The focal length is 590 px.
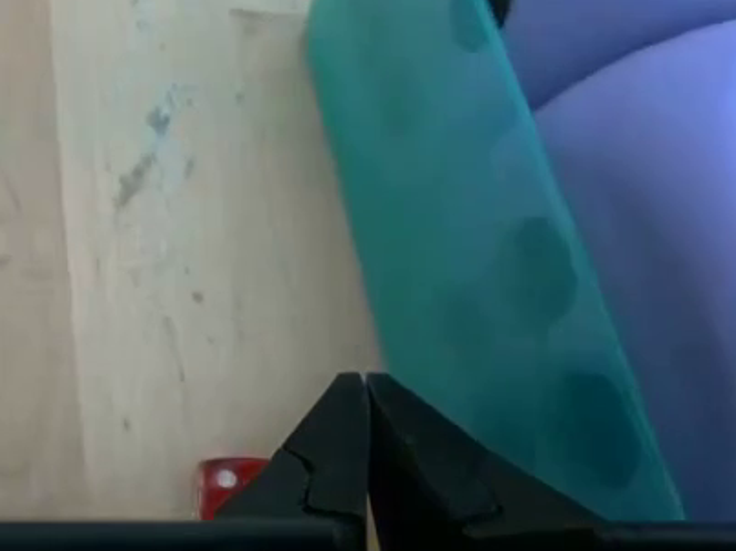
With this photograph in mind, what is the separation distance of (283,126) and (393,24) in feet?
0.134

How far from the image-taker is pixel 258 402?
0.128 metres

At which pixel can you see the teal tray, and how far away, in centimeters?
(484, 278), 10.9 centimeters

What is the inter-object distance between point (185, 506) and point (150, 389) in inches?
0.95

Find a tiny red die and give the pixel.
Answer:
(232, 486)

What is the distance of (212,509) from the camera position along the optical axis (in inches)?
4.38

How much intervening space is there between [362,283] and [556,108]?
5.7cm

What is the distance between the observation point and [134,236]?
0.131 meters

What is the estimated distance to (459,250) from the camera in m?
0.115

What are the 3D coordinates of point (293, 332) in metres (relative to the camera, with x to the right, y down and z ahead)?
(-0.017, 0.013, 0.137)

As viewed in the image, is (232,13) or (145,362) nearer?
(145,362)

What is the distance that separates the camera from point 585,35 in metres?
0.132

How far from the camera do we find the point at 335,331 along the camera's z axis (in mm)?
141

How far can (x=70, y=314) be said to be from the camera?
0.119 m

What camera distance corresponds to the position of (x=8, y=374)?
110mm

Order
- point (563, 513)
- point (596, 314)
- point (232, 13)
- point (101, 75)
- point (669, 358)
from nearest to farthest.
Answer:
point (563, 513) < point (596, 314) < point (669, 358) < point (101, 75) < point (232, 13)

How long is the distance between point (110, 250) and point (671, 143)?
11.2 centimetres

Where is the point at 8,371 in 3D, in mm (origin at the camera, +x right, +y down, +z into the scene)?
(-69, 18, 110)

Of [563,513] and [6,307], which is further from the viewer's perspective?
[6,307]
